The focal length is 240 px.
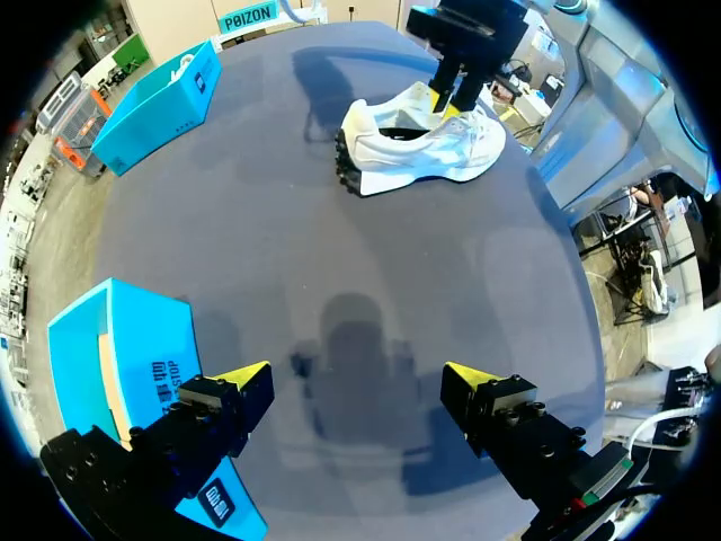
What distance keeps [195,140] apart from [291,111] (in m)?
0.215

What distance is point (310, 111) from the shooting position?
1.191ft

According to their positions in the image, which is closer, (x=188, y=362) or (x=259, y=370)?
(x=259, y=370)

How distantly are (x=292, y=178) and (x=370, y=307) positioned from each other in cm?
21.4

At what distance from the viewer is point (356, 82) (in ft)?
1.292

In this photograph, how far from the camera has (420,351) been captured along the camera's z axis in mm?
261

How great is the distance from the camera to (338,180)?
0.317 m

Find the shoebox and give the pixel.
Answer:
[107,362]

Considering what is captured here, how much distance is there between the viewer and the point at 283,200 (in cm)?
30.8

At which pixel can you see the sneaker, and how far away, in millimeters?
(423, 145), 238 millimeters

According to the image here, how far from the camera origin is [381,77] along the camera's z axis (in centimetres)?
40.4

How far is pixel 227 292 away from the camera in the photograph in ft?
0.897

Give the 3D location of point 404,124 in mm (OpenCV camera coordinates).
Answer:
(64, -208, 275)

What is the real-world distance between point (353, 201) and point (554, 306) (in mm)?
347

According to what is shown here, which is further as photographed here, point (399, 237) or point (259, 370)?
point (399, 237)

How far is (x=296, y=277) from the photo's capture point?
28.0cm

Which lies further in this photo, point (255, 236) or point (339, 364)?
point (255, 236)

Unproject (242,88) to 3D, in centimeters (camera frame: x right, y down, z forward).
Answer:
(-28.6, -46.4, 39.9)

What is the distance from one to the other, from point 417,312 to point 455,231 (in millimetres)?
124
